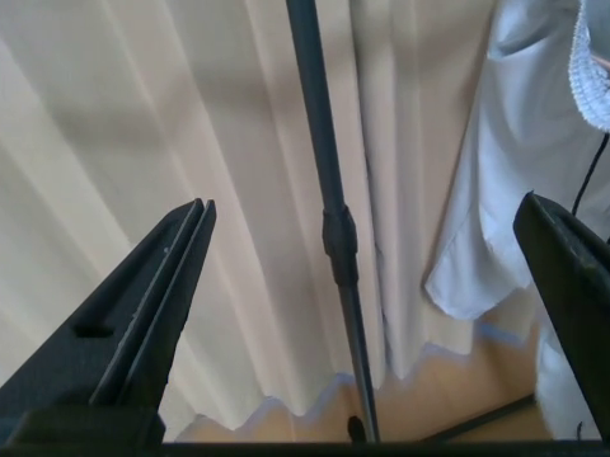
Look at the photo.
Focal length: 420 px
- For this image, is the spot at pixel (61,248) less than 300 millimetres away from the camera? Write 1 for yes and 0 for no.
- 0
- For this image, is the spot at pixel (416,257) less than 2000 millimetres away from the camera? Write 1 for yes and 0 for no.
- 1
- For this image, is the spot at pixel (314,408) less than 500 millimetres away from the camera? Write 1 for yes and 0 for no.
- 0
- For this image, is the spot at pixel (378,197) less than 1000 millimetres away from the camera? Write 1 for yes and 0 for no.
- 1
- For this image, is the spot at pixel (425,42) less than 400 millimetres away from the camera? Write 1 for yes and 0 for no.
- 0
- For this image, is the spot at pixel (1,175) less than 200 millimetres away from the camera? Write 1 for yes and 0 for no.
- 0
